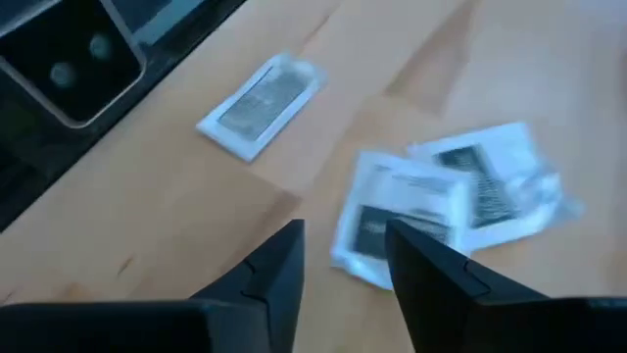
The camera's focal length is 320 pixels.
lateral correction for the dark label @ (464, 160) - Right.
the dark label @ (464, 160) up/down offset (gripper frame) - Up: 1.2 centimetres.
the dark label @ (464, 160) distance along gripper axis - 4.2 centimetres.
